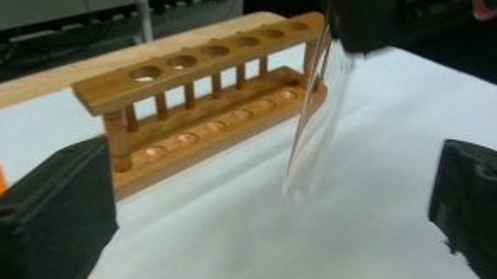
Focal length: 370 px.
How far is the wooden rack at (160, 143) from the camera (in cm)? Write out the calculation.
Actual size ≈ 8.9 cm
Edges: (196, 48), (234, 143)
Size in pixels = √((234 - 196)² + (143 - 48)²) = 102 px
Depth = focal length · actual size / size in pixels = 370 · 8.9 / 102 = 32.3 cm
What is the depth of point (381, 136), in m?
0.343
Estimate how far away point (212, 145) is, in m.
0.310
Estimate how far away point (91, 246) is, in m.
0.081
